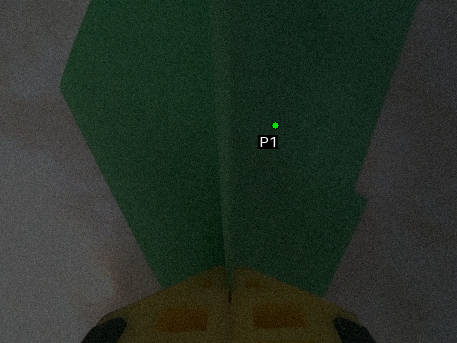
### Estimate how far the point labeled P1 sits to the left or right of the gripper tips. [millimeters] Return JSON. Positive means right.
{"right_mm": 15}

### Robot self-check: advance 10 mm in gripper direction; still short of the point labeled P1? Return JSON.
{"answer": true}

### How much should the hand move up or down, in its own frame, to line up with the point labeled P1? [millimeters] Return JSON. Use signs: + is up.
{"up_mm": 38}

